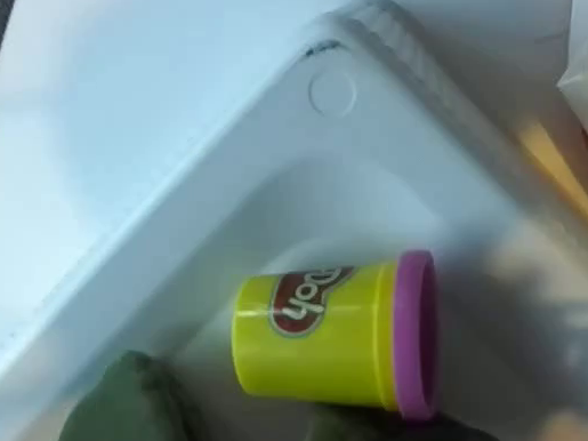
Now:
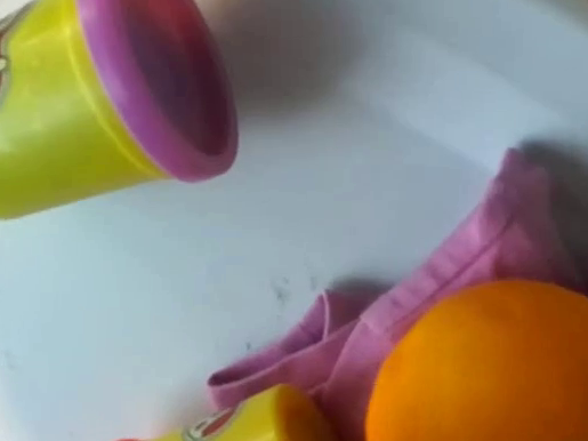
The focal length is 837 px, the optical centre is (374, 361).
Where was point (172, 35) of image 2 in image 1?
[429, 317]
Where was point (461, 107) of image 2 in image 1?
out of view
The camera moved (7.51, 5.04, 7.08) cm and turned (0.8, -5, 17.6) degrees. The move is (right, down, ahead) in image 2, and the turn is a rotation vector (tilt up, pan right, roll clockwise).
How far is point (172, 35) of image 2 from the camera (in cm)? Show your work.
Same point in image 1: (429, 317)
Lens distortion: small
Corrected for the turn = (429, 317) rotated by (-0.8, 5, -17.6) degrees = (487, 302)
Parallax in x = 487 - 172 = 315 px
Pixels from centre = 487 - 374 = 113 px
Depth = (focal length × move right - pixels from centre × move ahead) / parallax = (837 × 7.51 - 113 × 7.08) / 315 = (6285.87 - 800.04) / 315 = 5485.83 / 315 = 17.4 cm
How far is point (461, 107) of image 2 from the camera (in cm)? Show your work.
Same point in image 1: out of view, so can't triangulate
Estimated depth ≈ 19.7 cm
